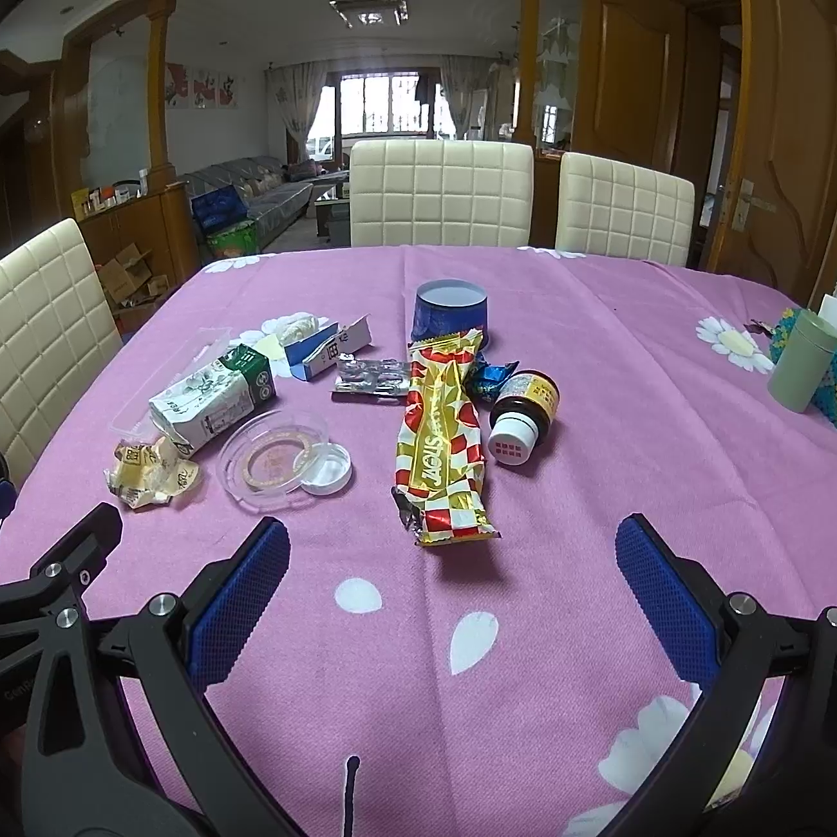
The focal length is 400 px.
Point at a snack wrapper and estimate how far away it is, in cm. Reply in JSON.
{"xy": [444, 445], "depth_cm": 27.5}
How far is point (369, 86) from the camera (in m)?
4.211
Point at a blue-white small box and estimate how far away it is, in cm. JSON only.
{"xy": [325, 351], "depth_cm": 35.0}
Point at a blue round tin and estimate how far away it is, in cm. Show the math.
Location: (452, 313)
Opposite edges: (414, 311), (487, 314)
Span in pixels = sqrt((487 - 414)**2 + (314 - 311)**2) = 73 px
Physical span ~ 7.1 cm
Distance from the camera = focal length * physical span / span in pixels = 400 * 7.1 / 73 = 38.9 cm
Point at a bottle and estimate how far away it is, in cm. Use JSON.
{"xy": [521, 416], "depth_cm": 26.9}
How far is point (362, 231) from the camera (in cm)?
78.9
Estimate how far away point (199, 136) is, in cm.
273.2
